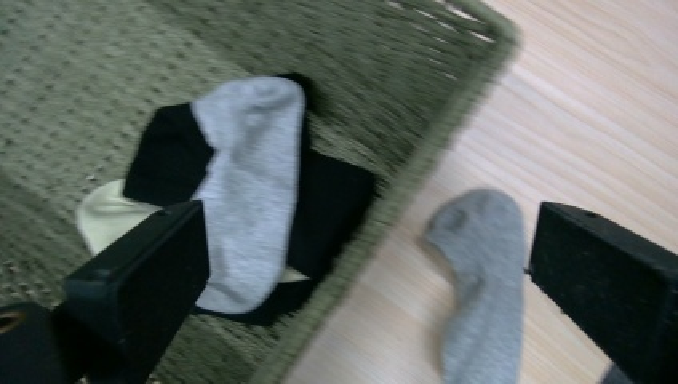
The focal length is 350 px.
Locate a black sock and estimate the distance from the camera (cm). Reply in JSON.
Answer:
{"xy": [335, 207], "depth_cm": 21.5}

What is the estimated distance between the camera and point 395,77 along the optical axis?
0.702 feet

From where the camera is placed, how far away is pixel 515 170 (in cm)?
24.3

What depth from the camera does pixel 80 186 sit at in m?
0.25

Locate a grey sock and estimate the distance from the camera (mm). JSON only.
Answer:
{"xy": [480, 279], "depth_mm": 237}

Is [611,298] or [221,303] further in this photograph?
[221,303]

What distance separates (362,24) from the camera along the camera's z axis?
183 millimetres

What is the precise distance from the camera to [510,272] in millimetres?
239

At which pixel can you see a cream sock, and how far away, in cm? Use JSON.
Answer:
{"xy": [107, 215], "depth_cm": 22.2}

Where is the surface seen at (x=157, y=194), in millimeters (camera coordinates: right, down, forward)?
(-116, 2, 223)

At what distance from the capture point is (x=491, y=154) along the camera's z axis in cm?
24.5

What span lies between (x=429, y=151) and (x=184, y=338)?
8.47 inches

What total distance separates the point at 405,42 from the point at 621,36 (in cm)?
18.2

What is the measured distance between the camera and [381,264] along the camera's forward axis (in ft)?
0.81

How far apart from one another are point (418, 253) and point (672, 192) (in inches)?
6.94

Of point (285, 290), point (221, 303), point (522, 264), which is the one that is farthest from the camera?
point (522, 264)

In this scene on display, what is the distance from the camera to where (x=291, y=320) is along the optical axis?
233 mm

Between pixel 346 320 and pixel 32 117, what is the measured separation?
0.28 metres

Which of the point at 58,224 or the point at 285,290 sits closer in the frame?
the point at 285,290

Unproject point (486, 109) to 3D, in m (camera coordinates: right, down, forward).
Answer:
(0.106, -0.058, 0.246)
